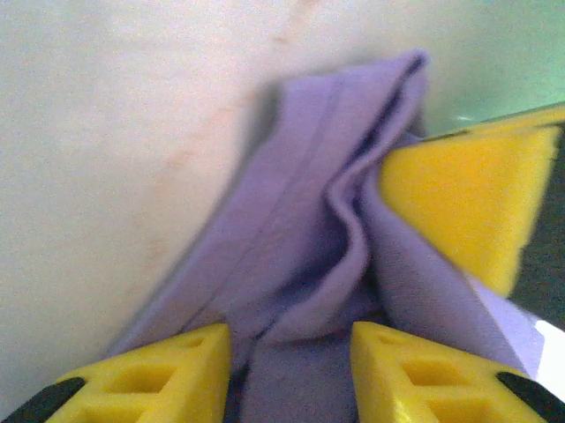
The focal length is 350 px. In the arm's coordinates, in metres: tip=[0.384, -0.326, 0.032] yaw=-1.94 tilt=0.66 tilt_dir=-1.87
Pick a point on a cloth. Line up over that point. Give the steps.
Cloth: pixel (285, 266)
Where the gripper would land: (288, 340)
Error right in the picture ≈ 0.003 m
Error up in the picture ≈ 0.019 m
Picture right, in the arm's axes = (cos(yaw), sin(yaw)) = (cos(-1.94), sin(-1.94)) = (-0.361, -0.933)
Picture up, in the arm's axes = (-sin(yaw), cos(yaw)) = (0.933, -0.361)
Move = error right × picture right + error up × picture up = 0.003 × (-0.361, -0.933) + 0.019 × (0.933, -0.361) = (0.017, -0.010) m
Goal = tip + move = (0.384, -0.326) + (0.017, -0.010) = (0.401, -0.336) m
Distance to move = √(0.017² + (-0.010)²) = 0.01972 m
Lined up before the move (within 0.02 m)? 0.01972 < 0.02, so yes
